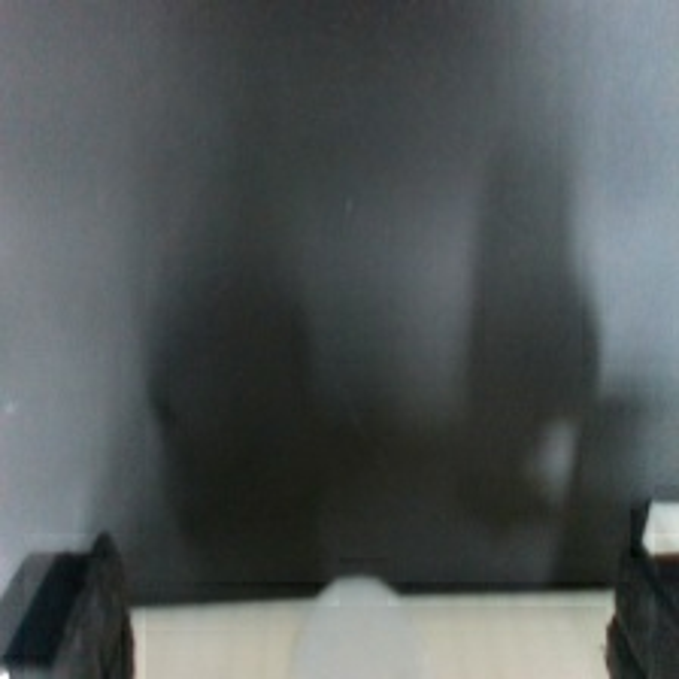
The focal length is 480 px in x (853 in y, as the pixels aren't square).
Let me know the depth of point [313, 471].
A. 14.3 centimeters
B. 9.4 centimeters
B
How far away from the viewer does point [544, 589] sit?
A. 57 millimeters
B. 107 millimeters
B
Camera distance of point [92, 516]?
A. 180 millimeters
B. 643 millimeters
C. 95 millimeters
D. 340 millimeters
C
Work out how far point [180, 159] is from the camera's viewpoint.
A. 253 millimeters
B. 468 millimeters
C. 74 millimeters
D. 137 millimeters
C
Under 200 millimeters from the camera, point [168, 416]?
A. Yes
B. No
A
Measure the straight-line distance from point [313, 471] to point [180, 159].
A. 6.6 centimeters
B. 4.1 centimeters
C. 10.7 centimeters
B
